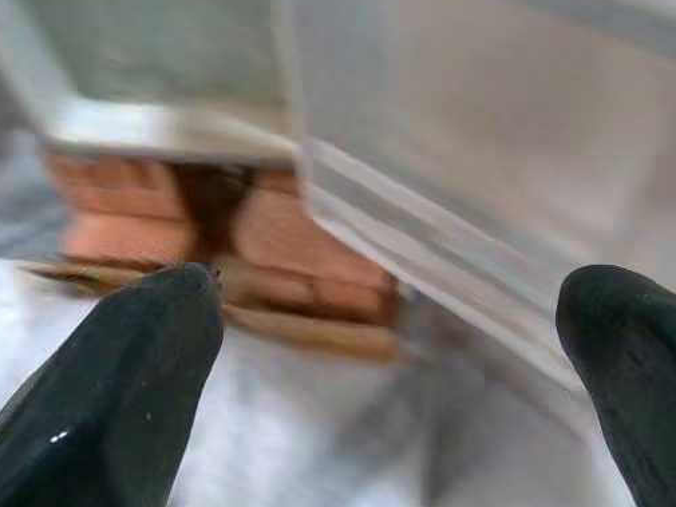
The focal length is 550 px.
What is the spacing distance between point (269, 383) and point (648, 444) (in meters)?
0.775

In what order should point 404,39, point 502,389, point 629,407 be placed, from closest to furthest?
point 629,407, point 404,39, point 502,389

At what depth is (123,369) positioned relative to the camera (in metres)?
0.064

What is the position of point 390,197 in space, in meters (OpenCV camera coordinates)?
(0.049, -0.052, 0.510)

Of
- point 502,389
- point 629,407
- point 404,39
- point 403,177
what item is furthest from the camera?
point 502,389

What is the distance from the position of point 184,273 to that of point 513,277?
0.424 metres

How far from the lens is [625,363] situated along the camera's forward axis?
0.078 meters

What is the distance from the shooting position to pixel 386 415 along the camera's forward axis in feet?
2.546

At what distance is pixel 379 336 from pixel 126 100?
0.511 metres

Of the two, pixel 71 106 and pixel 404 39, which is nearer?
pixel 404 39

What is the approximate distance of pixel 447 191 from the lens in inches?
18.65

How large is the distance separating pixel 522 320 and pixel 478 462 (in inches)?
12.89

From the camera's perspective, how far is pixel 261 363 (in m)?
0.834

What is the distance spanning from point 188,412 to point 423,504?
0.682m

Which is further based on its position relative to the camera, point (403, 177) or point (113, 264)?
point (113, 264)

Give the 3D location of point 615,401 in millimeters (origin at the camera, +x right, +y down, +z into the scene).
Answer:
(43, 23, 82)

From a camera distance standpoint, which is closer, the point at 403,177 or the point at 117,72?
the point at 403,177

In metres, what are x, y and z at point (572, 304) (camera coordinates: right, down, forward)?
(0.042, 0.009, 0.096)

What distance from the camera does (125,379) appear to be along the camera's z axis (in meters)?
0.063

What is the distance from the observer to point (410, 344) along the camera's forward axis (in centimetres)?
83.2

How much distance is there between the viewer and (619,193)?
363 mm

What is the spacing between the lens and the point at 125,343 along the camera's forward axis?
68 mm

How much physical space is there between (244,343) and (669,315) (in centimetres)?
81.4
